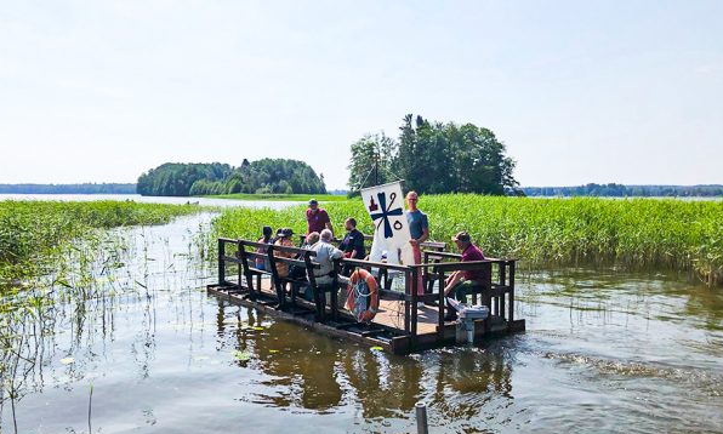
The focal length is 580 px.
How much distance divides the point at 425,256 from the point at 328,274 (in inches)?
108

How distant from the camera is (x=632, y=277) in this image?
58.6 ft

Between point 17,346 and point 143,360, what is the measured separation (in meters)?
2.32

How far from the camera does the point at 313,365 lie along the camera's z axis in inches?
361

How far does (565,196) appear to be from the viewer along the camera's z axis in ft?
99.3

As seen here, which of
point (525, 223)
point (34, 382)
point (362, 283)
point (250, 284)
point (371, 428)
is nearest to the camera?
point (371, 428)

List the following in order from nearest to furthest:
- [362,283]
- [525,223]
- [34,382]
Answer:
1. [34,382]
2. [362,283]
3. [525,223]

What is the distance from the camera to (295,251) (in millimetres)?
11499

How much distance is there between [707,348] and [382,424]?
6.66 m

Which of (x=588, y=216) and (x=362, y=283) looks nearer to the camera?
(x=362, y=283)

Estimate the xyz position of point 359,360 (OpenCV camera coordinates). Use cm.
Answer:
(-3, 233, 937)

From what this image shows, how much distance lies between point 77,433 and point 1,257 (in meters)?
13.1

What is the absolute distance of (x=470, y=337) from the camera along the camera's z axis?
32.2 feet

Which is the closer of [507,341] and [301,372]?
[301,372]

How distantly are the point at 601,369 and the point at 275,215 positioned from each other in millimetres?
21791

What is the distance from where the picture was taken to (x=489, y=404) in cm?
756

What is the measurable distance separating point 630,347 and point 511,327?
6.71 feet

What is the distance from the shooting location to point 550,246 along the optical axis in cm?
2039

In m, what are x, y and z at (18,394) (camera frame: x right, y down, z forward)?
(-4.76, 2.47, 8.02)

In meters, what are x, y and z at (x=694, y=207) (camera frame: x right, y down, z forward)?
(12.88, -0.35, 22.49)

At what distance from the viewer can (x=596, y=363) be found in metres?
9.33

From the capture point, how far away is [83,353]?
32.9 ft

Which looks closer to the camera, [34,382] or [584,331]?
[34,382]
